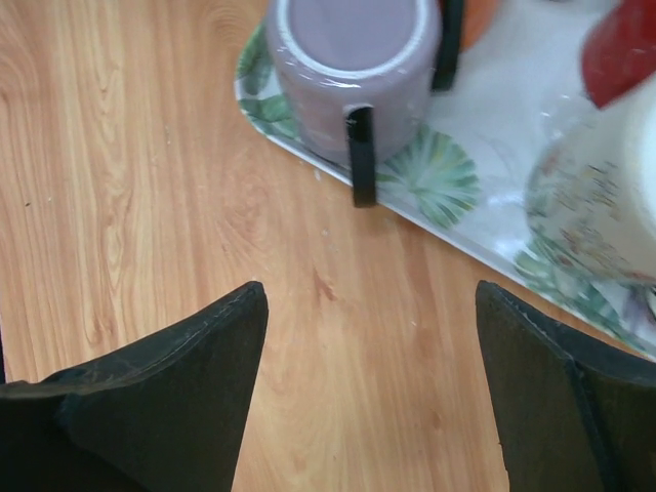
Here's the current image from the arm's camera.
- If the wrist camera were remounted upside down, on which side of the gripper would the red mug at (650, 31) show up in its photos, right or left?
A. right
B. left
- B. left
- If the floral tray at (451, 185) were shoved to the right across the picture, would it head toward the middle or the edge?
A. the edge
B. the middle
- A. the edge
